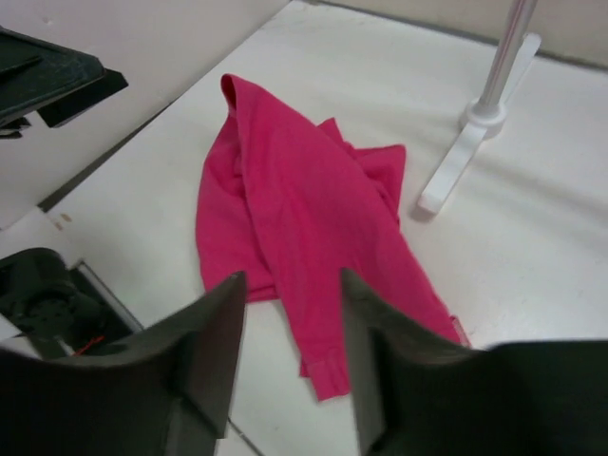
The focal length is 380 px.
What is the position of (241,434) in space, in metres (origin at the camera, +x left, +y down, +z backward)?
(0.070, 0.221, -0.405)

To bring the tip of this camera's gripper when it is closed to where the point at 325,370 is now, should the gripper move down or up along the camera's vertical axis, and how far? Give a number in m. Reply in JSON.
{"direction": "down", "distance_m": 0.133}

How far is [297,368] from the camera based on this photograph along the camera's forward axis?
1.408 ft

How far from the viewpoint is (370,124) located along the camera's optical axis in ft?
1.939

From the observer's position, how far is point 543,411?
0.030 meters

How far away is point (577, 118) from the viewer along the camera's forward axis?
0.521 m

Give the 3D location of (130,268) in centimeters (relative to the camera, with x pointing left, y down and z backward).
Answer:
(25.9, 5.5, -55.1)

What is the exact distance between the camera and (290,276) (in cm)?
44.6

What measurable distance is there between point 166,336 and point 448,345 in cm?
6.1

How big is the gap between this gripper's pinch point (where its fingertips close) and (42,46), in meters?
0.233

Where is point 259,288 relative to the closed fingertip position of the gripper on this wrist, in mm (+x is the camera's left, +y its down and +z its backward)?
(51, 51, -309)

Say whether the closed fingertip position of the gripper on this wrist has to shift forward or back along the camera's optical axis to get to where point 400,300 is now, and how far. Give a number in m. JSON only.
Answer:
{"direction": "forward", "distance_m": 0.226}

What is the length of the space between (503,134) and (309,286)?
35.5cm

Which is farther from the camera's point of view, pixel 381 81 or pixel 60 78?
pixel 381 81

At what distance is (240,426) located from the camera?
1.343 feet

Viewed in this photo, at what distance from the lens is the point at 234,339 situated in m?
0.127

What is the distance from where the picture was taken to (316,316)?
43.9 cm

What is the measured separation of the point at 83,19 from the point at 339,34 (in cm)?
44.2

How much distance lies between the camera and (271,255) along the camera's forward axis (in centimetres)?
45.2

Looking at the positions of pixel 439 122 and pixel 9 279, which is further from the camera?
pixel 439 122

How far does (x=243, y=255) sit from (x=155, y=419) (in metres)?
0.411

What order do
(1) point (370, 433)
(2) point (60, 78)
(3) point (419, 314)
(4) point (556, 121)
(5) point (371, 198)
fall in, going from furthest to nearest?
(4) point (556, 121)
(5) point (371, 198)
(3) point (419, 314)
(2) point (60, 78)
(1) point (370, 433)

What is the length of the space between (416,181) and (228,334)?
17.78 inches

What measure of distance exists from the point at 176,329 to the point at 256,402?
0.372 metres

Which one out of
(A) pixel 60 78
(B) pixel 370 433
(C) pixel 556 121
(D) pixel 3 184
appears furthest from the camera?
(D) pixel 3 184

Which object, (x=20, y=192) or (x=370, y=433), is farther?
(x=20, y=192)

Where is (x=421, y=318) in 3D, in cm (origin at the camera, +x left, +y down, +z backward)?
(-11.1, 8.5, -36.1)
